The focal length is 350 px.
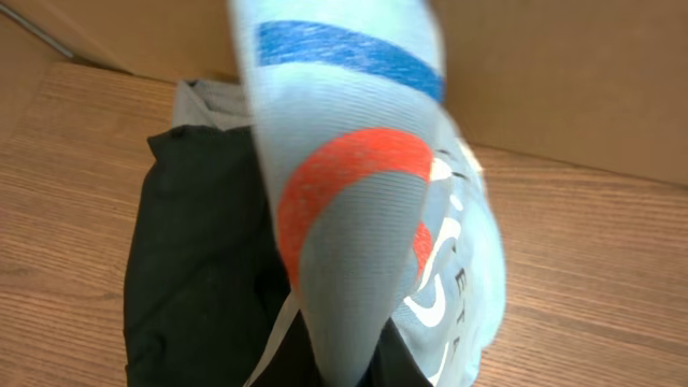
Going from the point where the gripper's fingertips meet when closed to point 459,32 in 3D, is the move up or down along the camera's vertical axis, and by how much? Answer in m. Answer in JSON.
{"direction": "up", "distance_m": 0.146}

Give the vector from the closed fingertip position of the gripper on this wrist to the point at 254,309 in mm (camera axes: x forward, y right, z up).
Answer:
(165, -67, -52)

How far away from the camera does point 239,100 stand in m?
0.323

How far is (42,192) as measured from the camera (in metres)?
0.403

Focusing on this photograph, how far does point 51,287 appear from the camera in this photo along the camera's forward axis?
1.210 feet

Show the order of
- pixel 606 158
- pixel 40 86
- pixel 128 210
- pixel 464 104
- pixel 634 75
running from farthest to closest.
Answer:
pixel 40 86, pixel 128 210, pixel 606 158, pixel 464 104, pixel 634 75

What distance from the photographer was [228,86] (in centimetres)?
33.0

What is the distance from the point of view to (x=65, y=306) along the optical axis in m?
0.362

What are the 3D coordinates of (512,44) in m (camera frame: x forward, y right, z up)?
(0.239, 0.115, 0.103)

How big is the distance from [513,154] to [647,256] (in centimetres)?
16.7

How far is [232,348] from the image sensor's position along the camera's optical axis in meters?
0.260

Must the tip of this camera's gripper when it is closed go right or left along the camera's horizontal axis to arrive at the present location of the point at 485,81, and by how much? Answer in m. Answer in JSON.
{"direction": "right", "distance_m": 0.115}

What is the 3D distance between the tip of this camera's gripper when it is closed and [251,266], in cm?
18.5

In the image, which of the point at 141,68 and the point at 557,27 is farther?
the point at 141,68

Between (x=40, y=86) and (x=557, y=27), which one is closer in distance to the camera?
(x=557, y=27)

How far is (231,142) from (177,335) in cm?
15.8

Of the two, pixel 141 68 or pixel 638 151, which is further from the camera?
pixel 141 68

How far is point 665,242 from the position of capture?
1.170 feet

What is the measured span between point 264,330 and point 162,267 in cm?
9.3

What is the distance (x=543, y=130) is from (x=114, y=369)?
480 mm

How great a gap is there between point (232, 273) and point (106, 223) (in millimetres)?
221

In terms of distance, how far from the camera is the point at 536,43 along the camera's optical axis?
0.233m

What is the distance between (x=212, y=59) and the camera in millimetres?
342

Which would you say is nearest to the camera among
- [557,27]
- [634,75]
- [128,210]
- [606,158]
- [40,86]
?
[557,27]

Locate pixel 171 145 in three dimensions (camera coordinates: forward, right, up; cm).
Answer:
(29.5, -14.8, 4.1)

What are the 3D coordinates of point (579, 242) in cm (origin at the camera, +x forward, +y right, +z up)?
(36.1, 24.4, -5.0)

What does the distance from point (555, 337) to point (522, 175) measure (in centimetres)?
16.6
